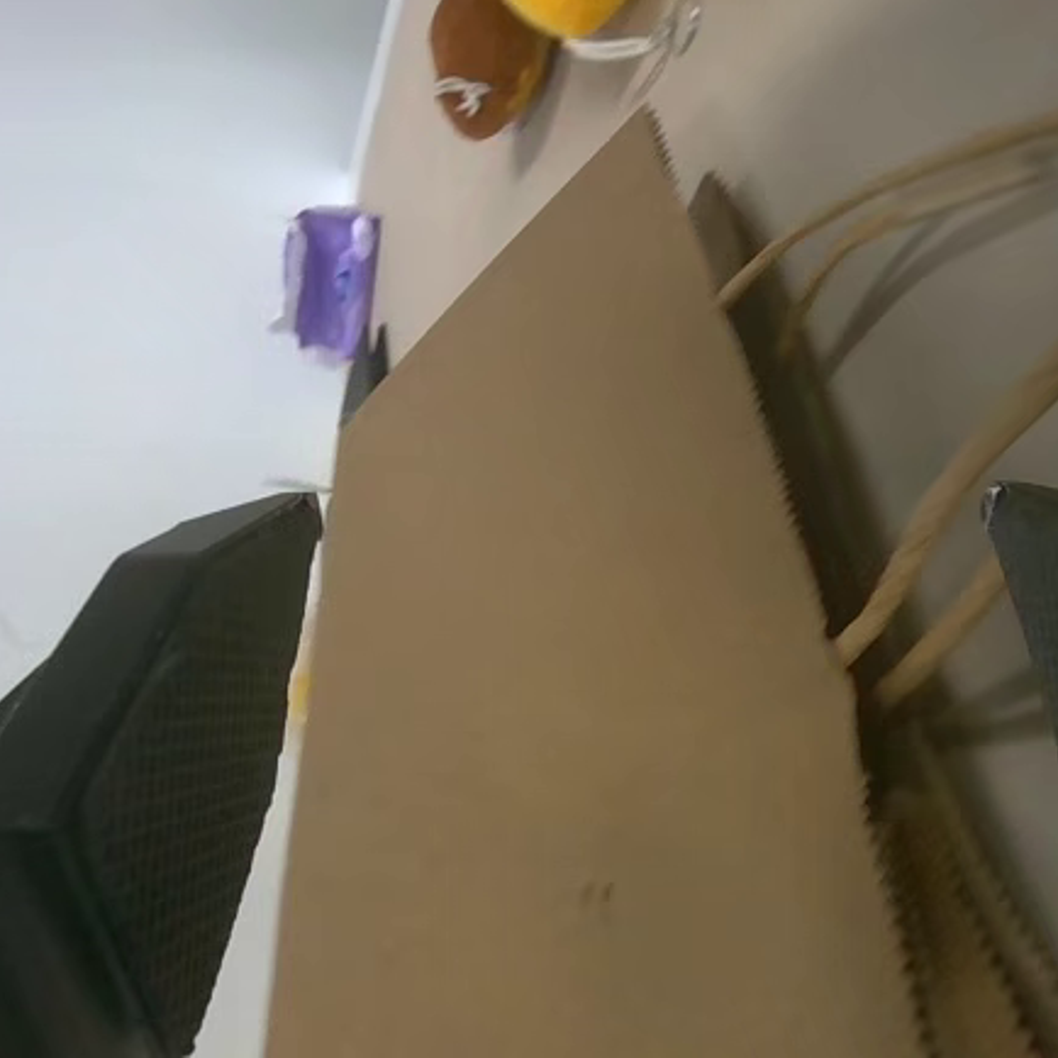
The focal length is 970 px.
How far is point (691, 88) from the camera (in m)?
0.26
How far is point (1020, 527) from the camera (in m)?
0.10
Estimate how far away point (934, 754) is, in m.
0.14
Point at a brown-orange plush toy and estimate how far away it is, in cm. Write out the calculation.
Pixel: (491, 57)
Edges: (438, 3), (526, 111)
Apparent size = sqrt((526 - 438)^2 + (111 - 3)^2) = 139 px
Actual size: about 5.5 cm
Depth = focal length * actual size / apparent size = 970 * 5.5 / 139 = 38.4 cm
